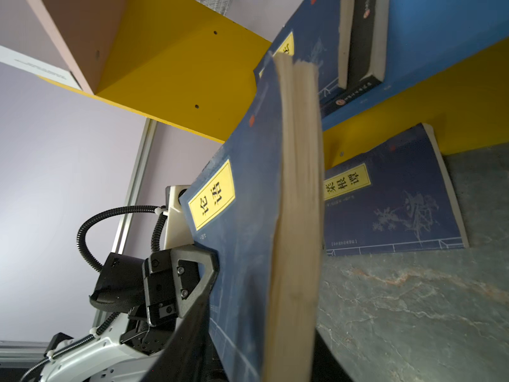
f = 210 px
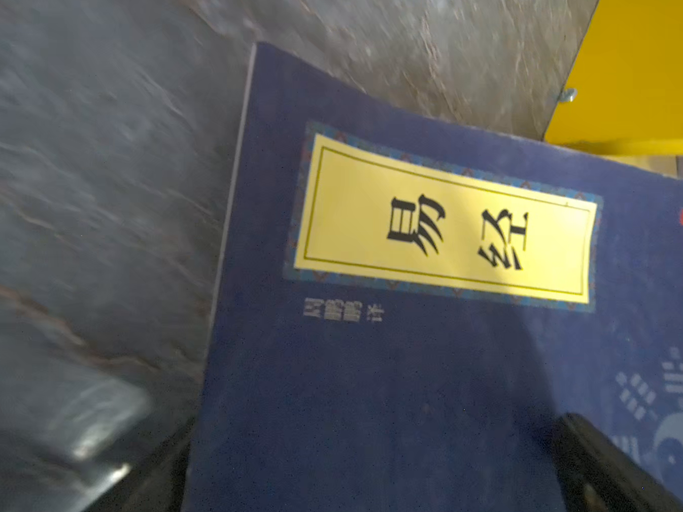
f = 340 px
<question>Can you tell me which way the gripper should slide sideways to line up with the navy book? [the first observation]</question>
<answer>Right</answer>
